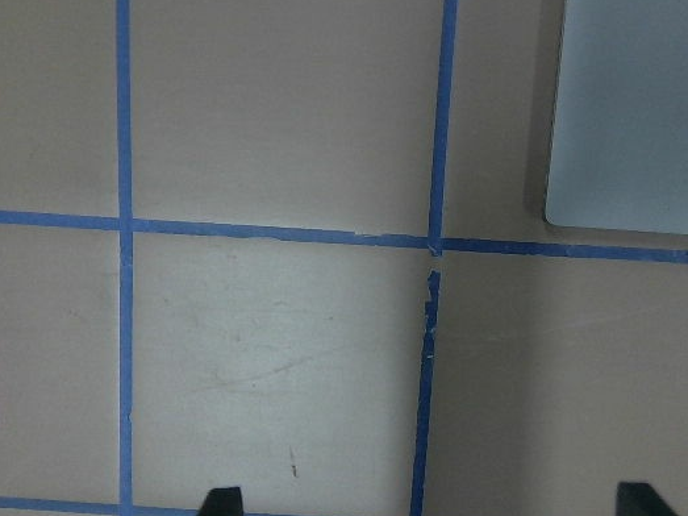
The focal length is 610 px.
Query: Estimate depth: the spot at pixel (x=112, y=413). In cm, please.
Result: 50.7
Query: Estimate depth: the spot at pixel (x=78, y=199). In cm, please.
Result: 48.7
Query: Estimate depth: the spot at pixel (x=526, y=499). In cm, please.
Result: 49.4
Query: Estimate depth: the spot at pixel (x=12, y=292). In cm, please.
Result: 50.0
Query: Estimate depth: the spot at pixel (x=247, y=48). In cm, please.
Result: 46.5
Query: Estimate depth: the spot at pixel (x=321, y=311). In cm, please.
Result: 48.6
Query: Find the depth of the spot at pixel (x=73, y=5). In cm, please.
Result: 46.9
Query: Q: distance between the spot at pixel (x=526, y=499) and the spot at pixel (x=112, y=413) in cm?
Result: 34.9
